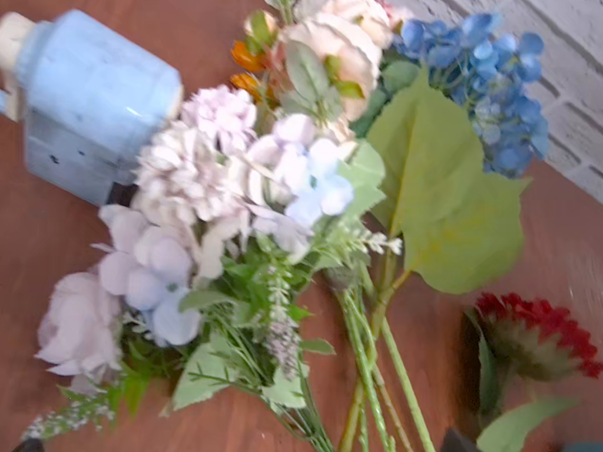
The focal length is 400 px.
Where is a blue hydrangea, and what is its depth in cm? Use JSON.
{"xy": [484, 65], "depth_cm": 35.1}
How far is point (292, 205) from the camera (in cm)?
19.6
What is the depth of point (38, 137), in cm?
19.9
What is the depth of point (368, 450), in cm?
25.9
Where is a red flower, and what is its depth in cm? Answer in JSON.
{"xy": [534, 335], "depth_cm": 32.3}
